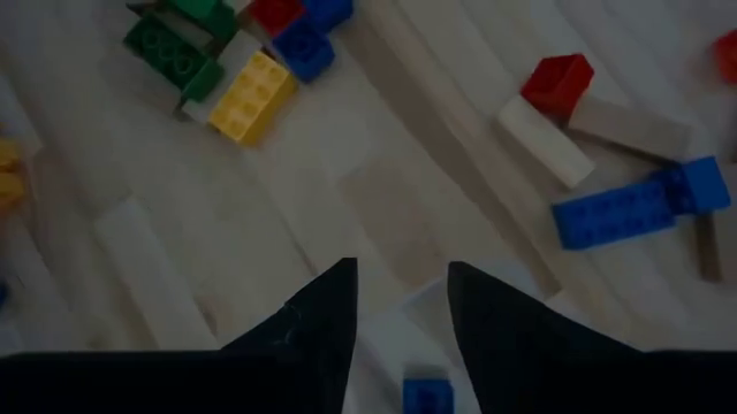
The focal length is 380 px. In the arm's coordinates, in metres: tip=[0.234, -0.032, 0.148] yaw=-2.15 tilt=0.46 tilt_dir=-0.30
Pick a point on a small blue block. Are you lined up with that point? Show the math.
Small blue block: pixel (426, 392)
Going straight down, the gripper lands at: (418, 253)
Error right in the picture ≈ 0.006 m
Error up in the picture ≈ -0.093 m
Picture right, in the arm's axes = (cos(yaw), sin(yaw)) = (cos(-2.15), sin(-2.15)) = (-0.547, -0.837)
Picture up, in the arm's axes = (-sin(yaw), cos(yaw)) = (0.837, -0.547)
Move = error right × picture right + error up × picture up = 0.006 × (-0.547, -0.837) + (-0.093) × (0.837, -0.547) = (-0.081, 0.046) m
Goal = tip + move = (0.234, -0.032) + (-0.081, 0.046) = (0.153, 0.014) m
Length of the move = √((-0.081)² + 0.046²) = 0.093 m
Lined up (within 0.02 m)? 0.093 ≥ 0.02, so no
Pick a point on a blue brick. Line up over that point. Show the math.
Blue brick: pixel (697, 191)
Going straight down, the gripper lands at: (418, 253)
Error right in the picture ≈ 0.169 m
Error up in the picture ≈ 0.039 m
Picture right, in the arm's axes = (cos(yaw), sin(yaw)) = (cos(-2.15), sin(-2.15)) = (-0.547, -0.837)
Picture up, in the arm's axes = (-sin(yaw), cos(yaw)) = (0.837, -0.547)
Move = error right × picture right + error up × picture up = 0.169 × (-0.547, -0.837) + 0.039 × (0.837, -0.547) = (-0.060, -0.163) m
Goal = tip + move = (0.234, -0.032) + (-0.060, -0.163) = (0.174, -0.195) m
Length of the move = √((-0.060)² + (-0.163)²) = 0.174 m
Lined up to begin with (within 0.02 m)? 0.174 ≥ 0.02, so no
